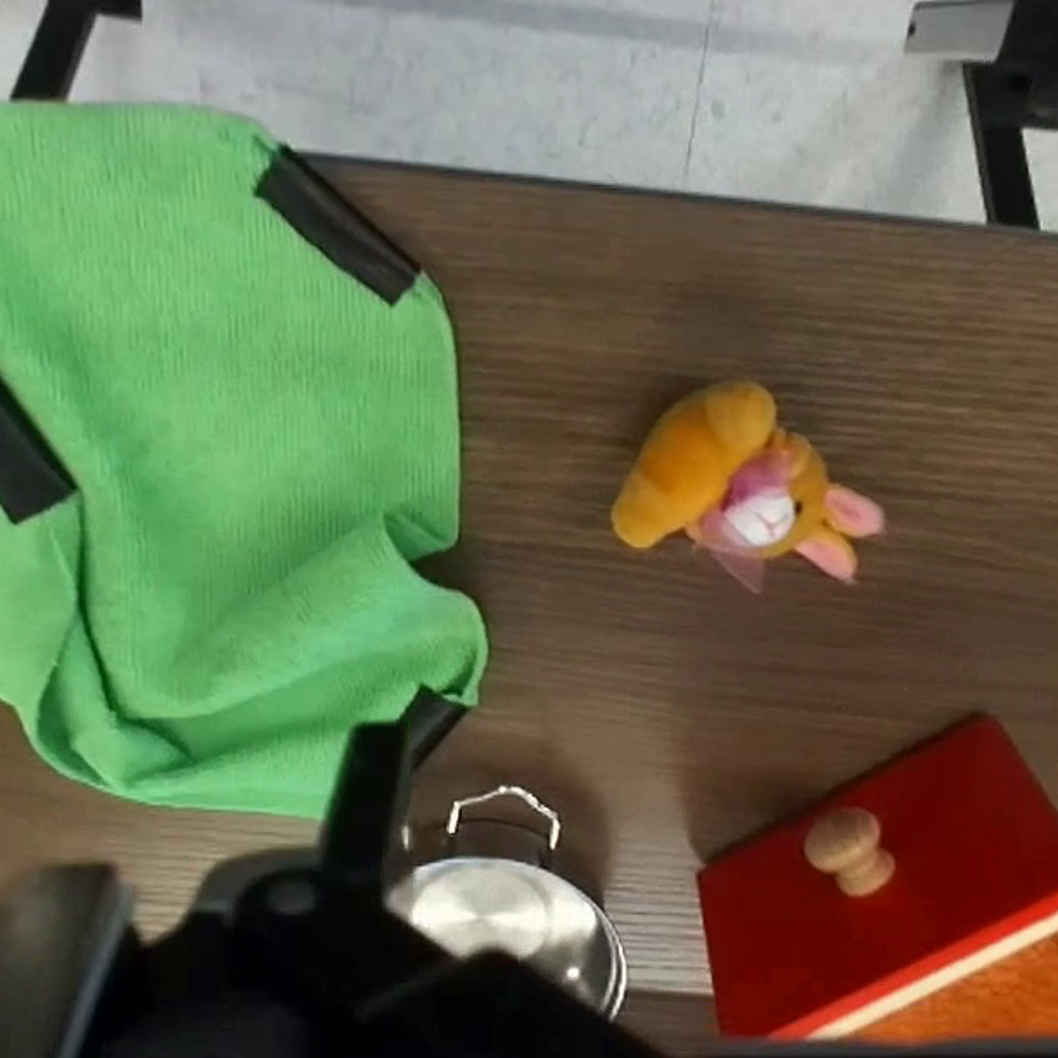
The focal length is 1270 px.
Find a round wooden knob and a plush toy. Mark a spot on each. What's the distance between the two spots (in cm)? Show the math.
Round wooden knob: pixel (844, 853), depth ≈ 37.3 cm
Plush toy: pixel (728, 486), depth ≈ 35.6 cm
Gap in the image plane ≈ 11.2 cm
Depth gap = 37.3 − 35.6 = 1.7 cm
Distance = √(gap in the image plane² + depth gap²) = √(11.2² + 1.7²) = 11.3 cm
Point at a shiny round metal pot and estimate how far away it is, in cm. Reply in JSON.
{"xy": [483, 896], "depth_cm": 45.4}
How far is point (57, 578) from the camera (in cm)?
39.1
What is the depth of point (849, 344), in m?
0.368
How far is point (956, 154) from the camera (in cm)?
106.9
